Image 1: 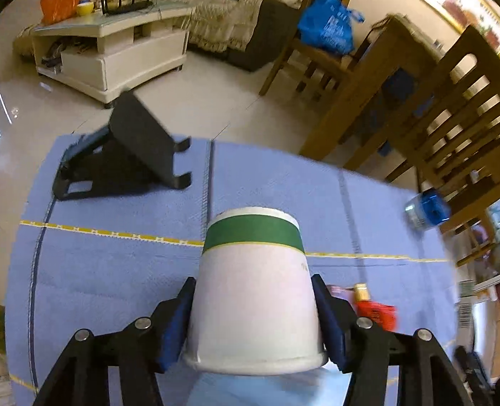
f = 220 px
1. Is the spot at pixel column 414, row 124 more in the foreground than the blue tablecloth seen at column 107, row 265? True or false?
false
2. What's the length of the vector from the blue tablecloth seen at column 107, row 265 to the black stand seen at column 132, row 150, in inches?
3.7 inches
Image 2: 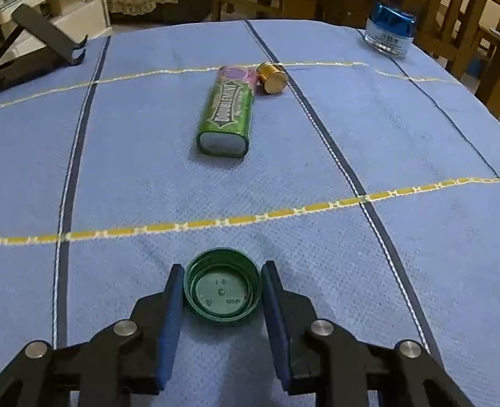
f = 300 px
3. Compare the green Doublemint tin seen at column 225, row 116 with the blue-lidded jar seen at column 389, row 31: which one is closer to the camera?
the green Doublemint tin
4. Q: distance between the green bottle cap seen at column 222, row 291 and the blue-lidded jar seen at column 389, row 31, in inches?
13.7 inches
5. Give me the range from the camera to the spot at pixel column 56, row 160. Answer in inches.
6.3 inches
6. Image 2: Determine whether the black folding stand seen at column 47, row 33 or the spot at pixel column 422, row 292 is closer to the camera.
the spot at pixel column 422, row 292
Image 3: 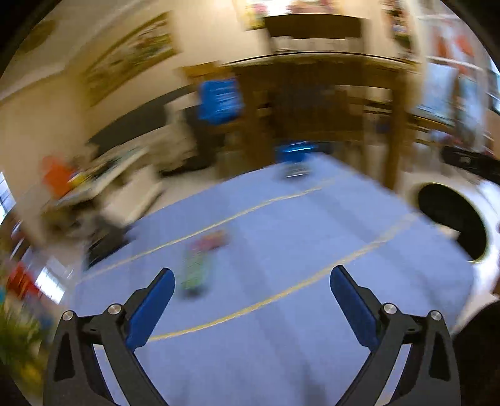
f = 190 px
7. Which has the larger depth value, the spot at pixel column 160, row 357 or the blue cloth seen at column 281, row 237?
the blue cloth seen at column 281, row 237
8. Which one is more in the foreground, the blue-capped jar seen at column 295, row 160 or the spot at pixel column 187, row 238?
the spot at pixel column 187, row 238
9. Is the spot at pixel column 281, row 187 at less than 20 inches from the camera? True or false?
true
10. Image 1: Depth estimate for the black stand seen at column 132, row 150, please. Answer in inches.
5.7 inches
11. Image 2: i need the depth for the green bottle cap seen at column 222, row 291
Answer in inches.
4.8 inches
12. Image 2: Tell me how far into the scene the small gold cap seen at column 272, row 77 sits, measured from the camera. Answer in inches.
8.2 inches
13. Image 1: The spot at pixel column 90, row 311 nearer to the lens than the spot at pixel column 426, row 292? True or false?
true
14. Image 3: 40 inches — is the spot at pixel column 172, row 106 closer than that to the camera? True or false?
false
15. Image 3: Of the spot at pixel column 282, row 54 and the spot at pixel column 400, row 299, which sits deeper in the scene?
the spot at pixel column 282, row 54
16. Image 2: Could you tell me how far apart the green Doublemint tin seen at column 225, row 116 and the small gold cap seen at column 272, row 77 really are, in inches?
2.6 inches
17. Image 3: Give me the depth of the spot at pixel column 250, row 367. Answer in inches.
5.3 inches
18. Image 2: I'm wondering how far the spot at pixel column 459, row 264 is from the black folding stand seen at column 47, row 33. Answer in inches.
15.6 inches
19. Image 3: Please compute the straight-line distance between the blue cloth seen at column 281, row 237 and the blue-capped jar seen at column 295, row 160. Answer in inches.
6.7 inches
